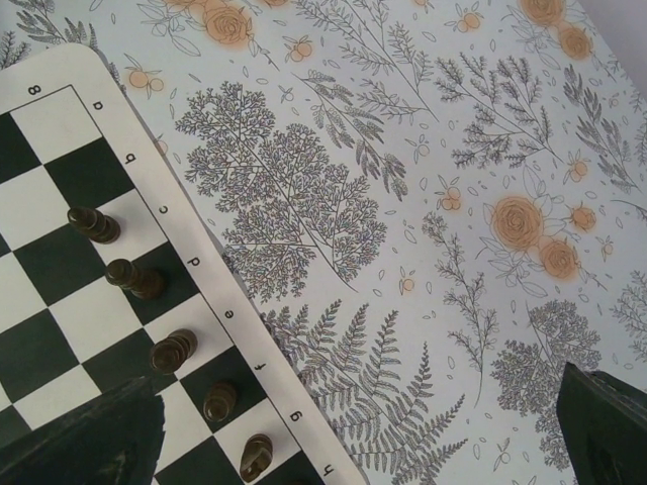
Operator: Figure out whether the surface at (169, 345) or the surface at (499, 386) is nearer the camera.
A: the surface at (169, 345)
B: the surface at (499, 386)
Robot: A: the surface at (169, 345)
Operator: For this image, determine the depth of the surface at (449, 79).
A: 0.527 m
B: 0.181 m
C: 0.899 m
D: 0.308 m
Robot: D: 0.308 m
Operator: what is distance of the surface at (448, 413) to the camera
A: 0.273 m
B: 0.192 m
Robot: A: 0.273 m
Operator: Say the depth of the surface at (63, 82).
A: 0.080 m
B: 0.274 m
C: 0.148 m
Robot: B: 0.274 m
